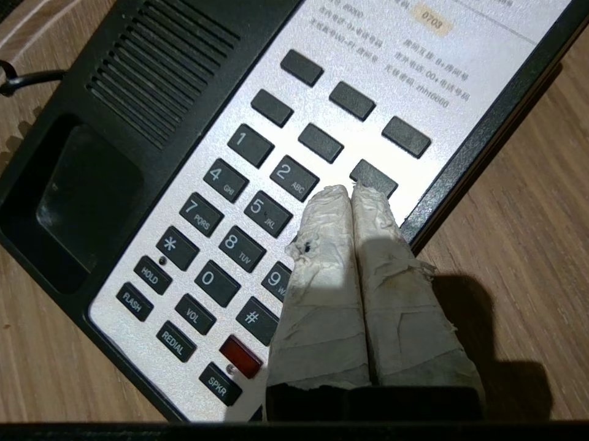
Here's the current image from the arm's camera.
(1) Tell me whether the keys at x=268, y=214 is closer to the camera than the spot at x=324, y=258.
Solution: No
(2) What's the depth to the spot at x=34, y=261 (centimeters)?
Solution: About 16.8 cm
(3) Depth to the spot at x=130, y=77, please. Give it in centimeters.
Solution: About 16.0 cm
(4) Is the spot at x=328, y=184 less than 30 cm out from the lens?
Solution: Yes
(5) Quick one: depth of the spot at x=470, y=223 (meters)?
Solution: About 0.166 m
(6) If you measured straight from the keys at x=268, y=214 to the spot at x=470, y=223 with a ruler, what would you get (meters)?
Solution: About 0.089 m
